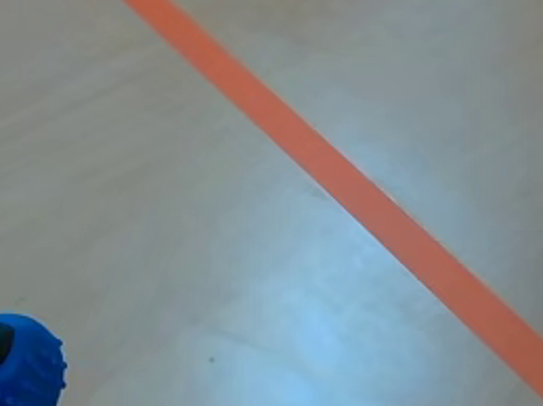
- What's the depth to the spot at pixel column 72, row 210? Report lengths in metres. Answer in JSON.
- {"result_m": 0.374}
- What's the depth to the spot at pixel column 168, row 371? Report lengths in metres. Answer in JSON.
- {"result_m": 0.320}
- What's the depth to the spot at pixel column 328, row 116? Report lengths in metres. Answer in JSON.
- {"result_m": 0.397}
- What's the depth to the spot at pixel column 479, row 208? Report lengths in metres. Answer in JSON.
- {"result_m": 0.358}
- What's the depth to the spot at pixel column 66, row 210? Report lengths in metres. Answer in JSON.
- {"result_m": 0.374}
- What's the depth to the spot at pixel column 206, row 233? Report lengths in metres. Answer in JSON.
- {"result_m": 0.360}
